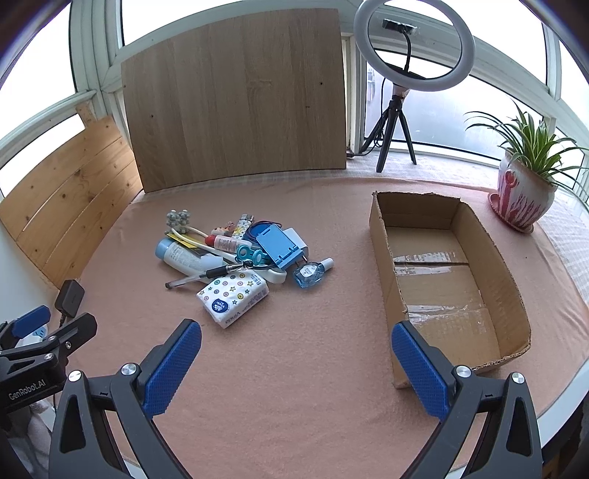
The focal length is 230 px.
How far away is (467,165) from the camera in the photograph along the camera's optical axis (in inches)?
20.94

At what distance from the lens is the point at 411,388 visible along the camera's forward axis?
0.184 m

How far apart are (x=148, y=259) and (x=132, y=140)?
1.211ft

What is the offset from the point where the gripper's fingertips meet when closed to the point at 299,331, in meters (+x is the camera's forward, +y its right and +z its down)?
(0.116, 0.004, 0.049)

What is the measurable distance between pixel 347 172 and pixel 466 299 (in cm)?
36.8

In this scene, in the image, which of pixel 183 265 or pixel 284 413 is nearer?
pixel 284 413

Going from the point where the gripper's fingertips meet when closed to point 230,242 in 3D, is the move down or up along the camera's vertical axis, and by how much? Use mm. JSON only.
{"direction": "up", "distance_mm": 54}

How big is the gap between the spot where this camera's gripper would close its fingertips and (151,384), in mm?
88

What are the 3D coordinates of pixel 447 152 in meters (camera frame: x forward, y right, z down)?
(0.557, 0.490, -0.330)

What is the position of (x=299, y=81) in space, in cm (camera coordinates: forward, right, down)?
(37.7, 0.8, -36.4)

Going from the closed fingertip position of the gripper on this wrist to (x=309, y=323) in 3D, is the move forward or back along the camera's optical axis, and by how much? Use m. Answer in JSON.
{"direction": "forward", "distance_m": 0.122}

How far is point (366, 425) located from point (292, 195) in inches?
15.30

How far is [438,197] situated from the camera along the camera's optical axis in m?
0.297

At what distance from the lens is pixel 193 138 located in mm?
449

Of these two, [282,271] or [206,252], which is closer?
[282,271]

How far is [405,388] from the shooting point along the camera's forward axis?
0.608 feet

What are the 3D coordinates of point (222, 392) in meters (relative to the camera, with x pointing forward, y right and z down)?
(0.199, -0.076, 0.145)

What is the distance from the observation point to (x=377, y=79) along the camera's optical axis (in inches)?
17.32

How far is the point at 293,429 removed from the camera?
0.563 ft

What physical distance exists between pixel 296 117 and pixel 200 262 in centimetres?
36.2

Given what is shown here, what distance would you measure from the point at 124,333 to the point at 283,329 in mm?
234

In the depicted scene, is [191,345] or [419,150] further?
[419,150]

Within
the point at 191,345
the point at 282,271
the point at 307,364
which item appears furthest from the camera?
the point at 282,271

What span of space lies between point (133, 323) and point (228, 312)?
16.6 cm

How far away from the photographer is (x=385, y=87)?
0.452 meters

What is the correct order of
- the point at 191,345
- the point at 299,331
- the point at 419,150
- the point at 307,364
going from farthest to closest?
the point at 419,150
the point at 299,331
the point at 307,364
the point at 191,345

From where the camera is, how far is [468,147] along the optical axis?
1.799 ft
